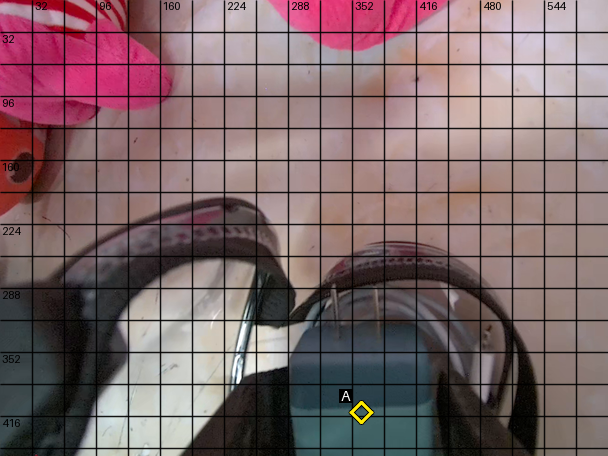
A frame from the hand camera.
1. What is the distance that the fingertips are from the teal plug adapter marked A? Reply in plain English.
That's about 1.8 cm.
